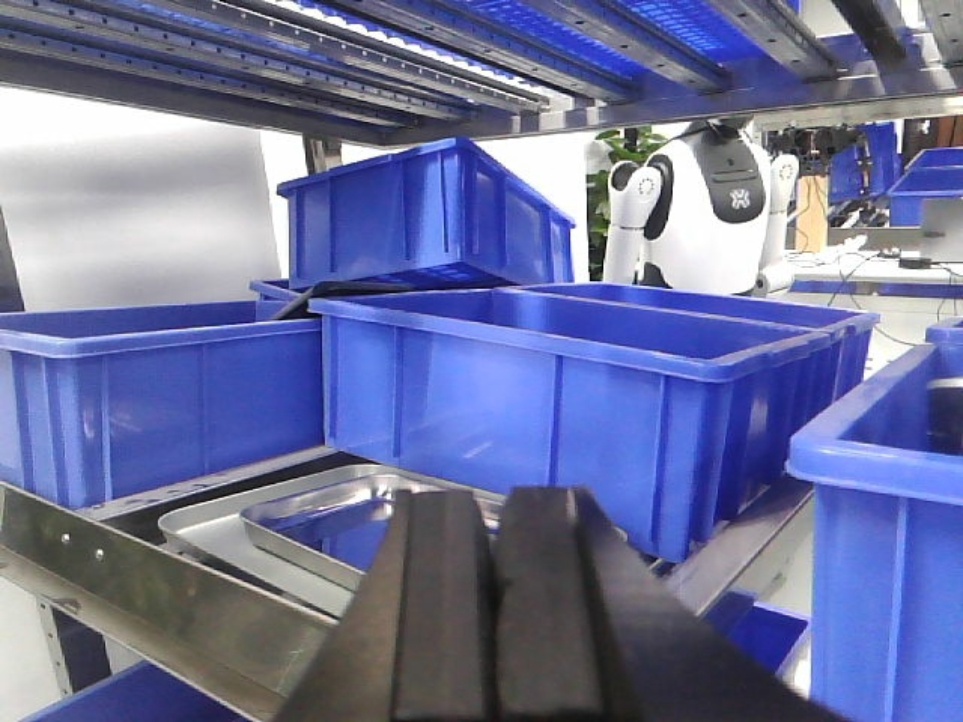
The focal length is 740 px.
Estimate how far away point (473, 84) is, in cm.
121.6
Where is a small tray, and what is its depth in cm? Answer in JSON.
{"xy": [325, 530], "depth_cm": 68.0}
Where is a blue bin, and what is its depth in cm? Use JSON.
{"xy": [426, 217], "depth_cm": 109.5}
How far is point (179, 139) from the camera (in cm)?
123.1
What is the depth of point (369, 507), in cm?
72.7
